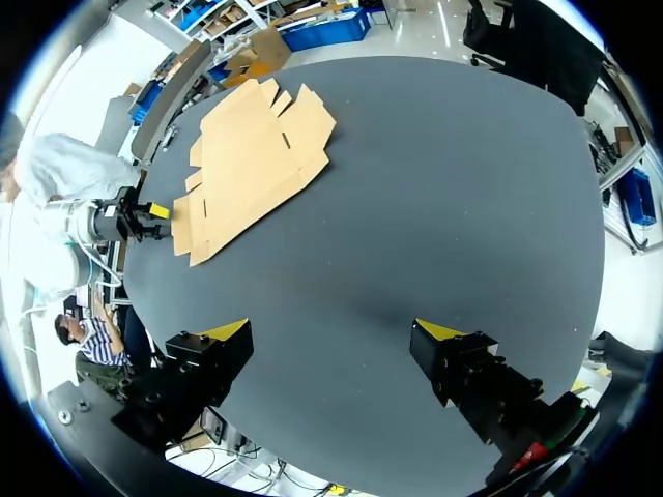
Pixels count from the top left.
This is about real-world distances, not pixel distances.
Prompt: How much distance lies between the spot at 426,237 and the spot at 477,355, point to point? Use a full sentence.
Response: A straight line from the spot at 426,237 to the spot at 477,355 would be 15.8 cm long.

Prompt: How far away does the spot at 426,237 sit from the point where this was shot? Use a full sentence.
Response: From the lens, the spot at 426,237 is about 20.9 cm away.

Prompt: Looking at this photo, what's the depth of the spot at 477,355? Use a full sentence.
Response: The spot at 477,355 has a depth from the camera of 6.5 cm.

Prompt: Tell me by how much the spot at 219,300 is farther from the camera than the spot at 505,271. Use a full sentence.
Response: Along the optical axis, the spot at 219,300 is offset behind the spot at 505,271 by 12.5 cm.

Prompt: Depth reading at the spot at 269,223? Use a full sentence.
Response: From the lens, the spot at 269,223 is about 28.2 cm away.

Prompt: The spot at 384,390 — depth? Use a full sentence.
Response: The estimated depth of the spot at 384,390 from the camera is 19.5 cm.

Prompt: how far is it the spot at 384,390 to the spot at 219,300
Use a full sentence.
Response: The distance separating the spot at 384,390 and the spot at 219,300 is roughly 26.3 cm.

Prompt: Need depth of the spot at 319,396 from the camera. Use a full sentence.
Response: The camera sees the spot at 319,396 at a depth of 21.8 cm.

